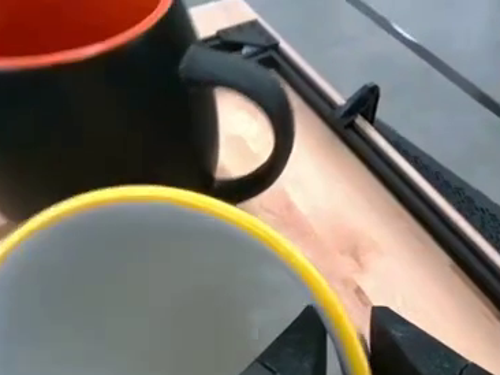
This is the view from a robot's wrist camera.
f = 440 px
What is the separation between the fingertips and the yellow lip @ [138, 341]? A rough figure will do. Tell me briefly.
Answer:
Measured from the fingertips, the yellow lip @ [138, 341] is 6 centimeters away.
